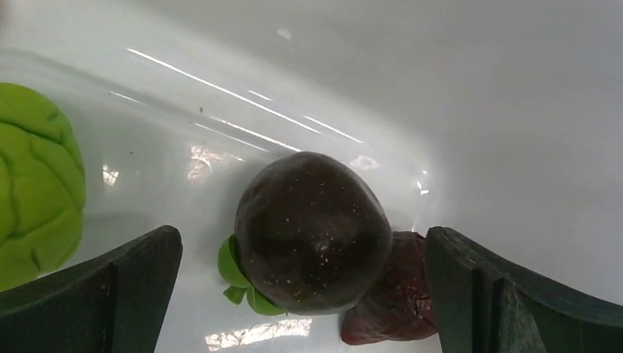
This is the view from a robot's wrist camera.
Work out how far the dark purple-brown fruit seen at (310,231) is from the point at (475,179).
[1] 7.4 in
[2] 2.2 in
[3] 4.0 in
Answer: 3
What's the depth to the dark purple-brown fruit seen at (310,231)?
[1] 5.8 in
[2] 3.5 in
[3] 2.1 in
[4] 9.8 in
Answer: 1
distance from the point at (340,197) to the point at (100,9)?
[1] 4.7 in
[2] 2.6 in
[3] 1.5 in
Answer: 1
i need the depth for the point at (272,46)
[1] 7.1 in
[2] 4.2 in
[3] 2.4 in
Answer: 1
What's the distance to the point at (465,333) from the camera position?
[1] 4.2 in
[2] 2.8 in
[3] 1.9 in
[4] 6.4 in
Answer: 1
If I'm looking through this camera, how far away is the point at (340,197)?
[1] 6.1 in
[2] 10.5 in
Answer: 1
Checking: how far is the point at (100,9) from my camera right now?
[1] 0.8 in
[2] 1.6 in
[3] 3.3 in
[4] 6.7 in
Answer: 4
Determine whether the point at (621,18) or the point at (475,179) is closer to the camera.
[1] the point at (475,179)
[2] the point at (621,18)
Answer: 2
